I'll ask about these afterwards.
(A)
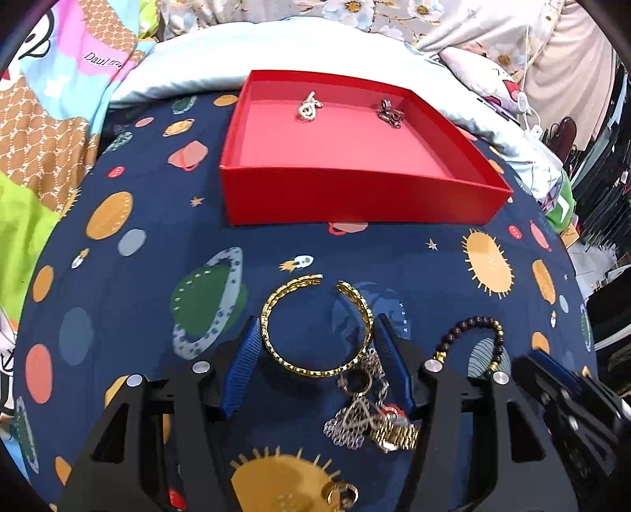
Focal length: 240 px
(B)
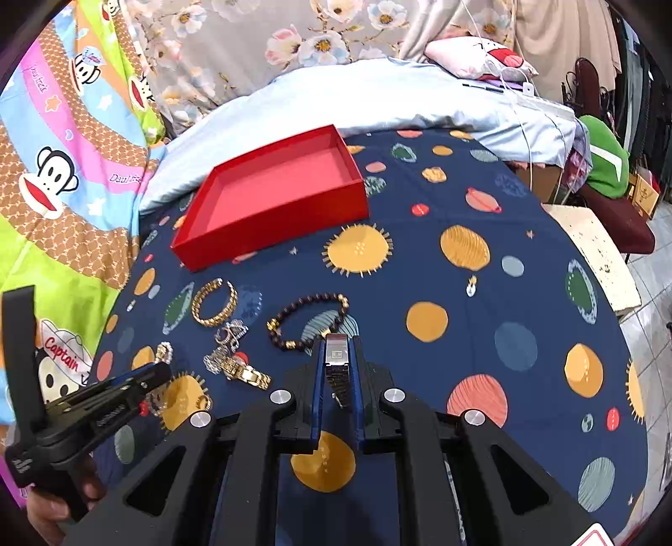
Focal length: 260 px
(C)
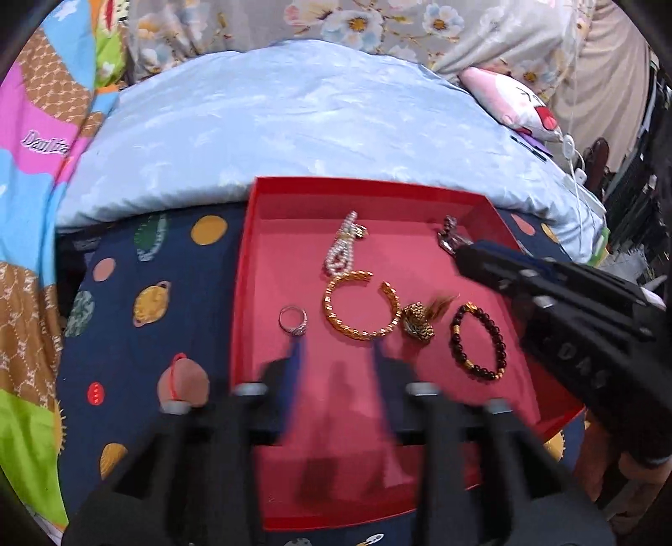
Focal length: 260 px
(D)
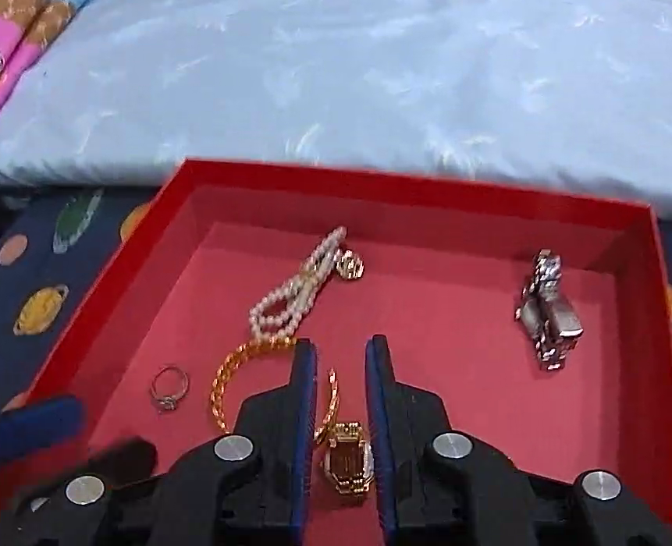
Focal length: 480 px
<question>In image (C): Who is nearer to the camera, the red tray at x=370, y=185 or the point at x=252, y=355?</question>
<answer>Looks like the point at x=252, y=355.</answer>
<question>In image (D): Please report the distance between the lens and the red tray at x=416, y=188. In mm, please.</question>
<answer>Somewhere near 219 mm.</answer>
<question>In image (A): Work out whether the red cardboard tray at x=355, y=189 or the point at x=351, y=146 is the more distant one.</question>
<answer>The point at x=351, y=146, it's more distant.</answer>
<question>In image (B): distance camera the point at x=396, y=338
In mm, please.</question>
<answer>Its depth is about 198 mm.</answer>
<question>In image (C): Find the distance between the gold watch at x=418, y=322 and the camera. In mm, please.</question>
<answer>Roughly 185 mm.</answer>
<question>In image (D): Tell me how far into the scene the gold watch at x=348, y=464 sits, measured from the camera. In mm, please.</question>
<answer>Its depth is about 174 mm.</answer>
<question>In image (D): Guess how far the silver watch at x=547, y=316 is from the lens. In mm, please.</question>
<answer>Looks like 195 mm.</answer>
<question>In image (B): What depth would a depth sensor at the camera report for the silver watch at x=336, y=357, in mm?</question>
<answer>The silver watch at x=336, y=357 sits about 107 mm away.</answer>
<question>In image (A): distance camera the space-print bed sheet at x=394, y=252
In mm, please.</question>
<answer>Depth: 168 mm.</answer>
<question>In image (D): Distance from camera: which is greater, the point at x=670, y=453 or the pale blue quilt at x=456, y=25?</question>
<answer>It would be the pale blue quilt at x=456, y=25.</answer>
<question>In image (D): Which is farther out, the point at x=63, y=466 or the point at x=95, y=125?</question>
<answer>The farther one is the point at x=95, y=125.</answer>
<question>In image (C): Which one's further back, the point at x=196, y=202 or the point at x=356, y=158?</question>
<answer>The point at x=356, y=158 is farther.</answer>
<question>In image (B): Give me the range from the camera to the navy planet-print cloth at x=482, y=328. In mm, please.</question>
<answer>Its depth is about 182 mm.</answer>
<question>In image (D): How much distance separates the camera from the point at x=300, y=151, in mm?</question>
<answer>259 mm or so.</answer>
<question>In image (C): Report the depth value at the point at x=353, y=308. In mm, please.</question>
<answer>About 196 mm from the camera.</answer>
